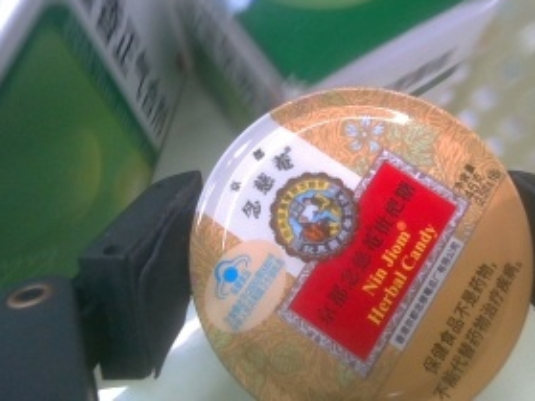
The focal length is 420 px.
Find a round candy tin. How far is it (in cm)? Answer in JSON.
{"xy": [361, 250], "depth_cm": 7.6}
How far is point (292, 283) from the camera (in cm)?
7.5
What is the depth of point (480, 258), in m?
0.077
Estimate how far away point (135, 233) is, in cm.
7.0
